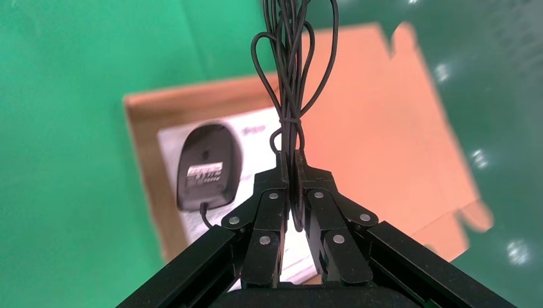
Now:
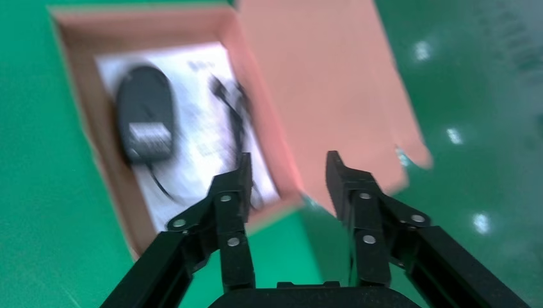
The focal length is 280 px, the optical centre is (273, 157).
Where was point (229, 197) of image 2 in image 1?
on the gripper
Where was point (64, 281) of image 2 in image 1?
out of view
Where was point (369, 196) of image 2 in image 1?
on the gripper
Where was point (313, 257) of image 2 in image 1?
out of view
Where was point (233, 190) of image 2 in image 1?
on the gripper
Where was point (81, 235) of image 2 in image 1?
out of view
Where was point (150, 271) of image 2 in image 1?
on the gripper
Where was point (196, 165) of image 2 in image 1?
hidden
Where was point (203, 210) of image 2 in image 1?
on the gripper
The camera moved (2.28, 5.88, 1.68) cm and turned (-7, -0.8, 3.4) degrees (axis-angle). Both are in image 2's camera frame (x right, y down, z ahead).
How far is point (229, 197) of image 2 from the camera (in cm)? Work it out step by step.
Match in image 1: it moves with the camera, so can't triangulate
Estimated depth ≈ 11.6 cm
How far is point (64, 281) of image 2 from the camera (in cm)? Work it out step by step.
Match in image 1: out of view, so can't triangulate
Estimated depth ≈ 23.5 cm
